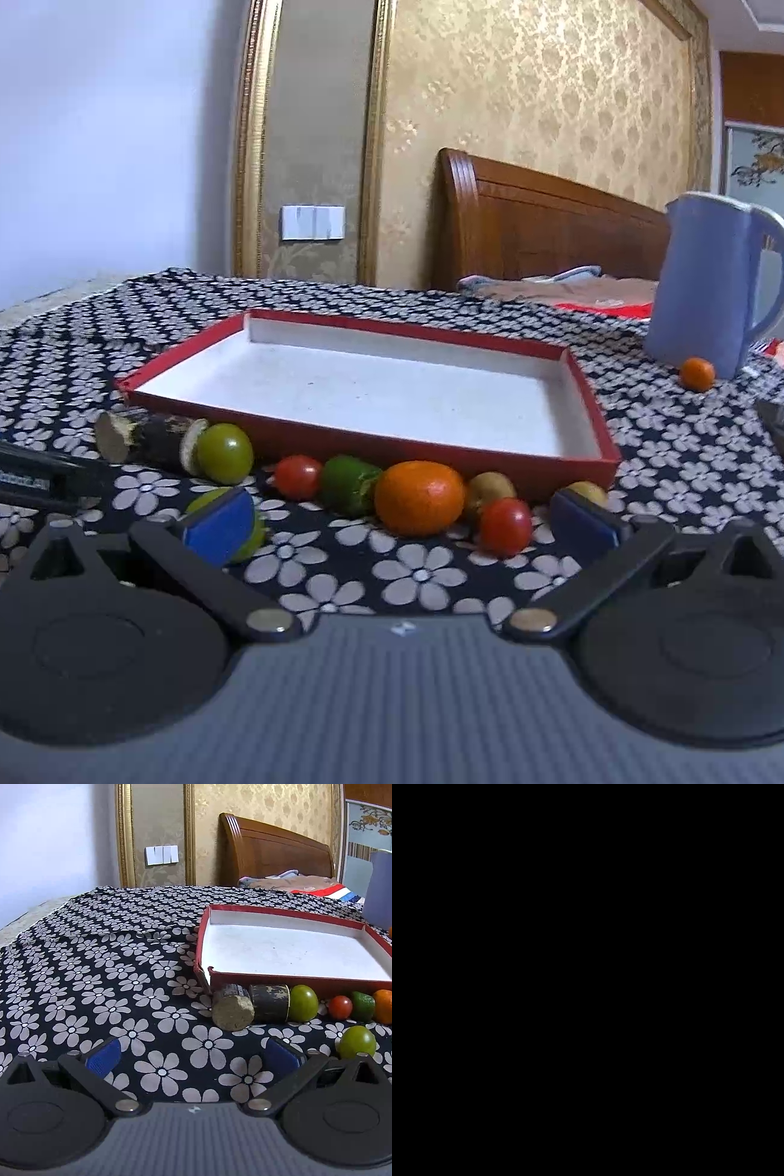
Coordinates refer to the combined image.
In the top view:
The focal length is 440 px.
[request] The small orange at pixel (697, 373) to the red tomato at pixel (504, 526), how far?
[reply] 371 mm
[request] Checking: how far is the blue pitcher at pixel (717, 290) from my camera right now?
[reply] 443 mm
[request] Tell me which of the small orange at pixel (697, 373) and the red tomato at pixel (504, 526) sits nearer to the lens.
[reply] the red tomato
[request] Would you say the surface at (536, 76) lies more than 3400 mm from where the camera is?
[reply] no
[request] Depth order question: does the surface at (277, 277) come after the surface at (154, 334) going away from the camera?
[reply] yes
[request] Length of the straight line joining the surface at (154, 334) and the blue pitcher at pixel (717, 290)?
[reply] 697 mm
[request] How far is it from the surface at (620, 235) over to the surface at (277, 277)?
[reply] 1541 mm
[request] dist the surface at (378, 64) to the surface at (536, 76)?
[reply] 750 mm
